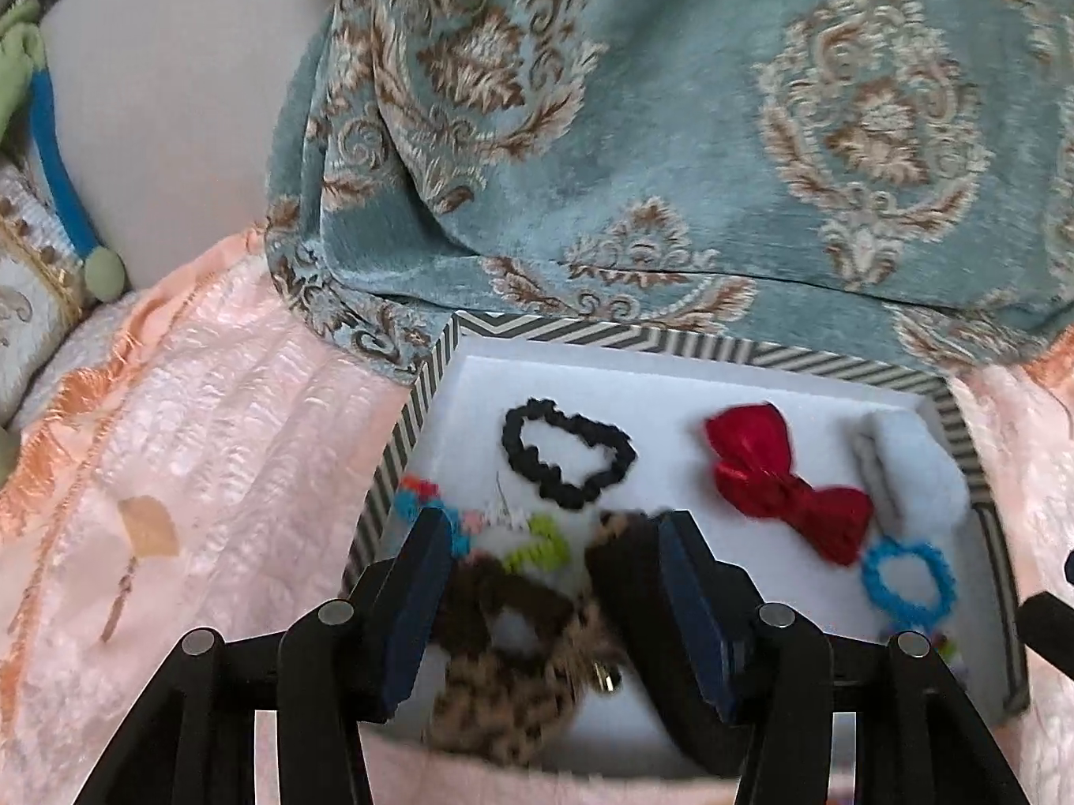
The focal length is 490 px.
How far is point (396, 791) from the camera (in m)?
0.145
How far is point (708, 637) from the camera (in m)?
0.076
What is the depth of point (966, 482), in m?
0.215
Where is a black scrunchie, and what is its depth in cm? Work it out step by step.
Pixel: (526, 462)
Endpoints: (502, 432), (621, 480)
Apparent size = √((621 − 502)² + (480 − 432)²) = 128 px
Real size ≈ 6.7 cm
Distance = focal length × real size ÷ apparent size = 490 × 6.7 ÷ 128 = 25.6 cm
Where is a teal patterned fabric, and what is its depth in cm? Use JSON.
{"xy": [824, 120], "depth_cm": 26.2}
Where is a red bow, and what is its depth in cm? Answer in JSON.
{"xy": [749, 436], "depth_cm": 23.4}
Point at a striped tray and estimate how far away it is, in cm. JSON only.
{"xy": [500, 326], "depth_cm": 28.3}
